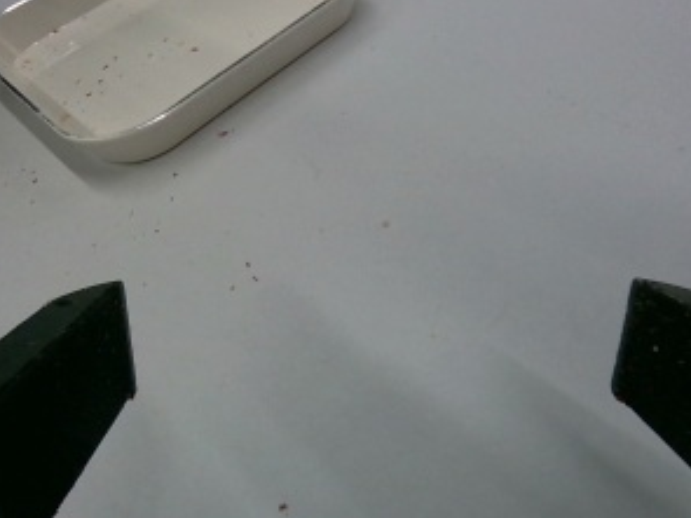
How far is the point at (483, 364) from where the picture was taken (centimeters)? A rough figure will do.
13 centimeters

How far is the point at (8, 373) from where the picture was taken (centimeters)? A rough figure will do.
6 centimeters

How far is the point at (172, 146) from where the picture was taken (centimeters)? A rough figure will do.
19 centimeters

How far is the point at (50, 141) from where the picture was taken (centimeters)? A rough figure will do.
21 centimeters

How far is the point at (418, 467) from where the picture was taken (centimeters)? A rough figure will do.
12 centimeters

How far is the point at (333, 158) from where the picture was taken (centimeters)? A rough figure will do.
18 centimeters

